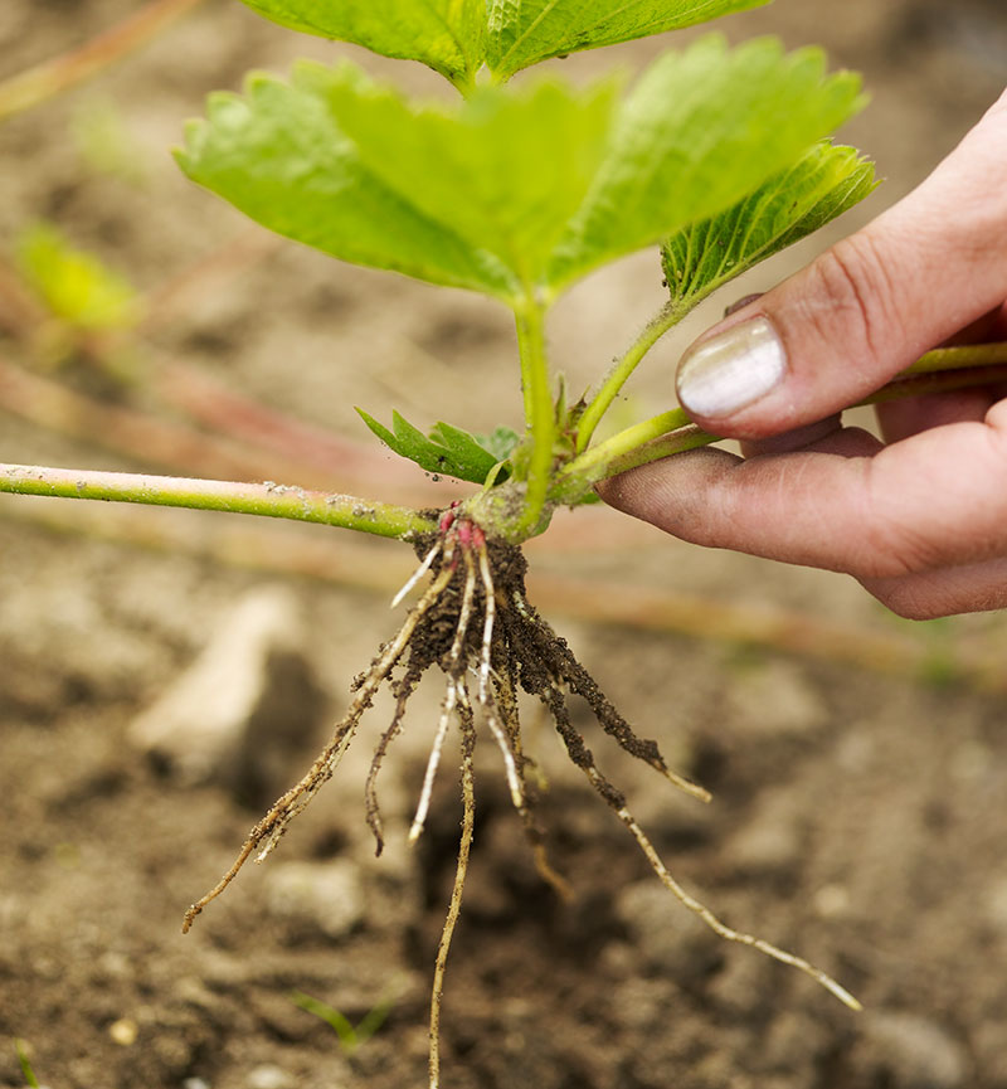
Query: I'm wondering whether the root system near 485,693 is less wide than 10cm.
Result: yes
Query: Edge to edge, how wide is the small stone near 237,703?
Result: around 2.5cm
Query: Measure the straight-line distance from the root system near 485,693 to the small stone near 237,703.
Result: around 10.3cm
